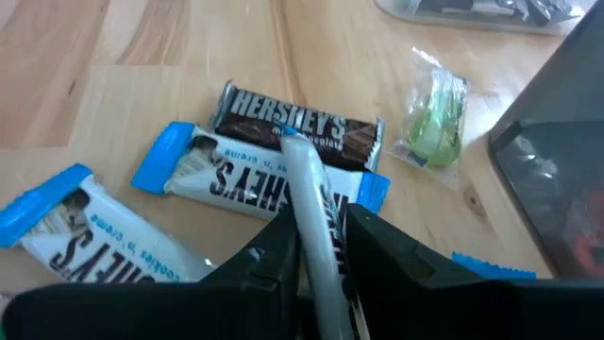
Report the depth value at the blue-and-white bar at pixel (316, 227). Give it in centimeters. Around 9 cm.
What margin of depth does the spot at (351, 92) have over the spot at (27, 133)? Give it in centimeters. I'd say 4 cm.
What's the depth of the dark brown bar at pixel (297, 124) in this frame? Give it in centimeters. Approximately 14 cm.
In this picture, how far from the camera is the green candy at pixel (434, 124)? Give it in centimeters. It's roughly 15 cm from the lens.
